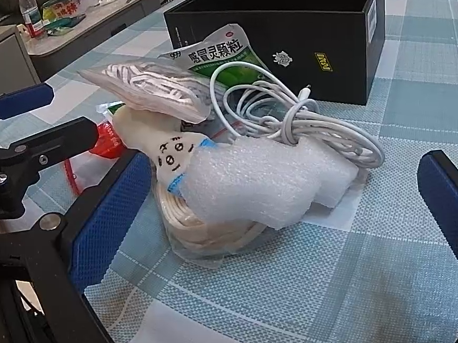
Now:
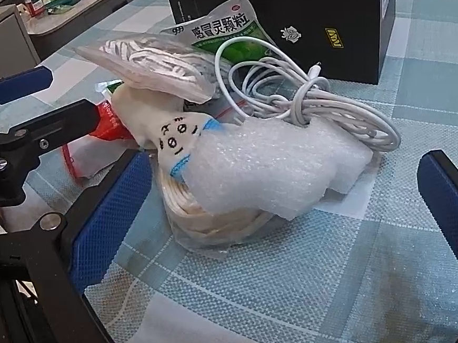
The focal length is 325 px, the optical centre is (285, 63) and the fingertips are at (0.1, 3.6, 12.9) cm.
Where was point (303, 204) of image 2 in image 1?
[289, 215]
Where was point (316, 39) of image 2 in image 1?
[306, 63]
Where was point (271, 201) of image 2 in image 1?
[261, 213]
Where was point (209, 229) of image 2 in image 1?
[204, 240]
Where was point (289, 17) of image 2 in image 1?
[281, 43]
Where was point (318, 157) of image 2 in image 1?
[304, 172]
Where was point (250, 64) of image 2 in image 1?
[244, 87]
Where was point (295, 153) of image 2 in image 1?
[282, 168]
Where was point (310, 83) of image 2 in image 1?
[300, 104]
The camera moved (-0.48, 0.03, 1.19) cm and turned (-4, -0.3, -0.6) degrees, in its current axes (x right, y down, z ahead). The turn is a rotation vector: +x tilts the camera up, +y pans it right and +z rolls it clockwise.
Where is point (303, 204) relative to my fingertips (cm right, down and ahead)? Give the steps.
In image 1: (289, 215)
Lens distortion: too large to triangulate
Depth ≈ 11.6 cm
Right of the camera ≈ 0.7 cm
Down from the camera ≈ 5.4 cm
Offset = (right, down, depth) − fingertips = (0.7, 5.4, 11.6) − (0.1, 3.6, 12.9) = (0.6, 1.8, -1.3) cm
Between the fingers? maybe
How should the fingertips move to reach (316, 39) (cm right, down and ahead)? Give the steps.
In image 1: (306, 63)
Lens distortion: small
With the camera's turn undone = (306, 63) rotated by (4, 0.3, 0.6) degrees = (308, 40)
Parallax in x = 308 − 316 = -8 px, too small to triangulate
Depth ≈ 23.0 cm
Right of the camera = (x − centre x) × depth ÷ focal length = (316 − 285) × 23.0 ÷ 325 = 2.2 cm
Down from the camera = (y − centre y) × depth ÷ focal length = (39 − 63) × 23.0 ÷ 325 = -1.7 cm
Offset = (right, down, depth) − fingertips = (2.2, -1.7, 23.0) − (0.1, 3.6, 12.9) = (2.1, -5.3, 10.1) cm
Between the fingers? no
